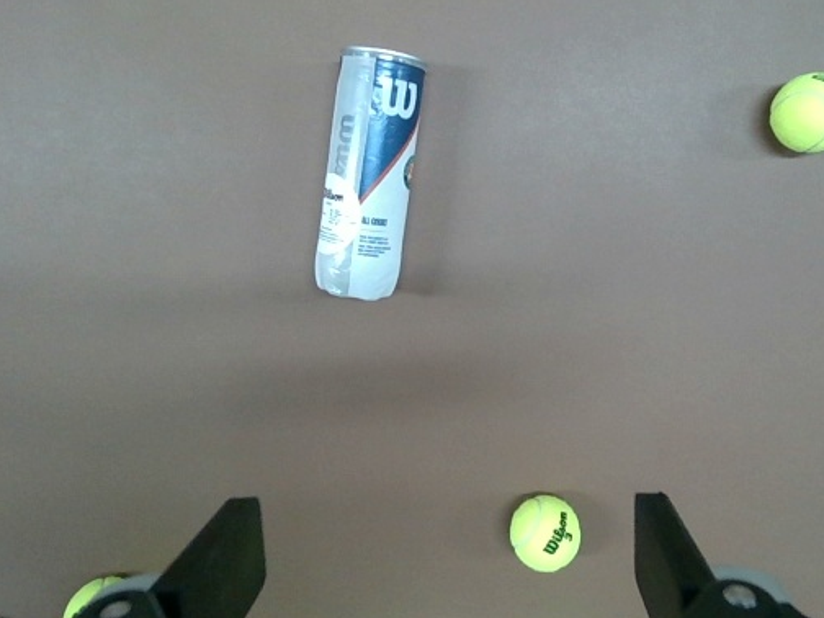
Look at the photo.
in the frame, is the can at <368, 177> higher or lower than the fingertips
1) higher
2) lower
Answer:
1
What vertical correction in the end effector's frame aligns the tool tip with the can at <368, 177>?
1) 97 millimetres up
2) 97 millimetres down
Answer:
1
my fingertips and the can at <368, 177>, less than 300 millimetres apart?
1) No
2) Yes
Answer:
1
